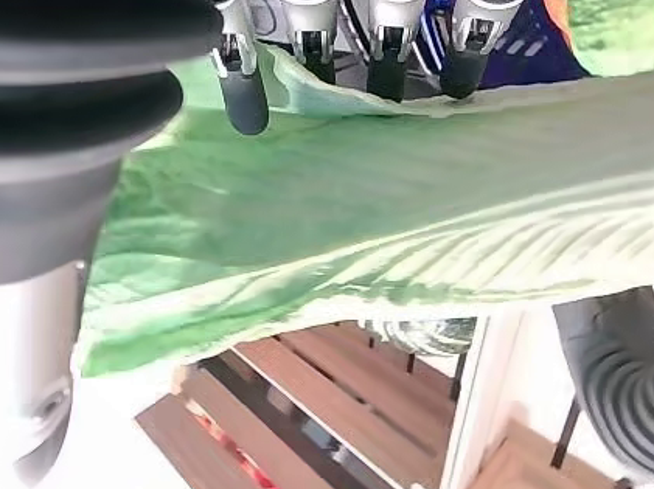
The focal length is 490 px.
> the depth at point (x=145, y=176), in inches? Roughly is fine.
6 inches
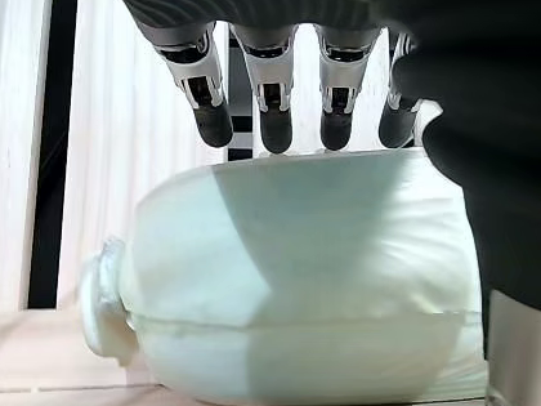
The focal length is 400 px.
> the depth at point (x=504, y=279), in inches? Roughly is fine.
2 inches
